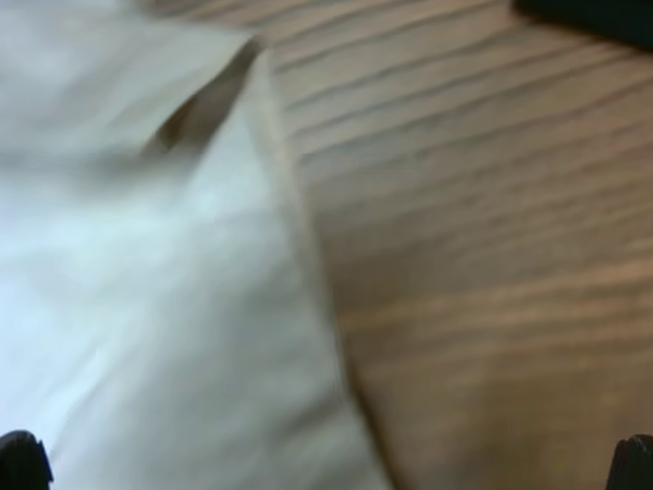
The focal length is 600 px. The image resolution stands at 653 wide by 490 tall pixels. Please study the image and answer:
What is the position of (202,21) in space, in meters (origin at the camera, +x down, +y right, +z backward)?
(-0.071, -0.039, -0.189)

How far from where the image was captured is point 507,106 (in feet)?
0.626

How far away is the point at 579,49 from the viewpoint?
19.0 centimetres

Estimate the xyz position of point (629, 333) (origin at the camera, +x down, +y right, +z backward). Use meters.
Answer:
(0.029, 0.098, -0.193)

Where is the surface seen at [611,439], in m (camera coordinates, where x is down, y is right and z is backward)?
(0.063, 0.093, -0.194)

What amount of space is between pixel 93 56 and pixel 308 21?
0.225 ft

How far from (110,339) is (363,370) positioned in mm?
82

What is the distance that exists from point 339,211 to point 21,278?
0.104m

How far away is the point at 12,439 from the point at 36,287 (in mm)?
115

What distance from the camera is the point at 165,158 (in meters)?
0.190

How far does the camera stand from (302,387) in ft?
0.632

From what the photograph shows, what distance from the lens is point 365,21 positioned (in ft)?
0.622

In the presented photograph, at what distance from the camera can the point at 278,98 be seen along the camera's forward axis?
0.190m

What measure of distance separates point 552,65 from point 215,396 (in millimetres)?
151

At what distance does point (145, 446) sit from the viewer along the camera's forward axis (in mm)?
193

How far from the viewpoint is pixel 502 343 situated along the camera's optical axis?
19.3 cm

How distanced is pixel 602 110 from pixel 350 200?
86 millimetres

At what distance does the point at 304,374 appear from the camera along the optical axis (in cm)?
19.2
